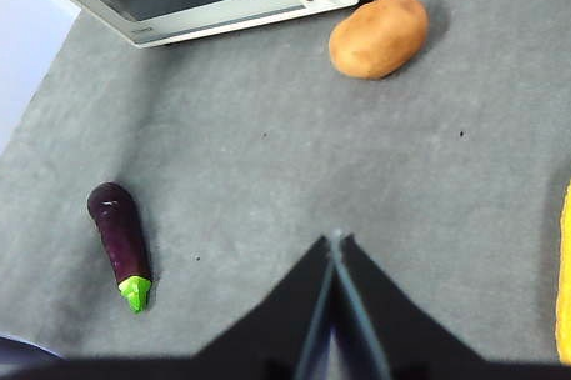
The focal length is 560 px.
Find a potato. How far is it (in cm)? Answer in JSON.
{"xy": [384, 34], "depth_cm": 47.6}
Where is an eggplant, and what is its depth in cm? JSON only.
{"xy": [111, 206], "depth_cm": 59.4}
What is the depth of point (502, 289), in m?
0.373
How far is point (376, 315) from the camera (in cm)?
9.1
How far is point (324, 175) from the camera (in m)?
0.503
